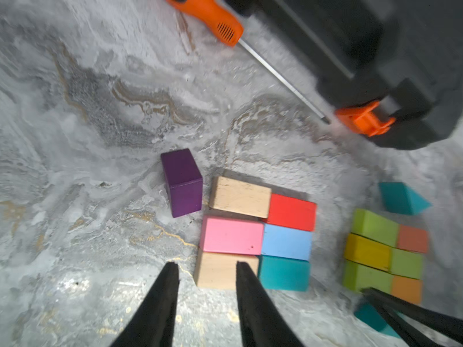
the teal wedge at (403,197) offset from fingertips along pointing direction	0.137 metres
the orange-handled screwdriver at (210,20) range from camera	0.192 metres
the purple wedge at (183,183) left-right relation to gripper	Left
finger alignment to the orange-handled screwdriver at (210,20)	0.003 metres right and 0.119 metres up
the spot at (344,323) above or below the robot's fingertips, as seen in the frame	Below
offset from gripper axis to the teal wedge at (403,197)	0.245 metres right and 0.058 metres down
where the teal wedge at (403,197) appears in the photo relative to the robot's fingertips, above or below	Above
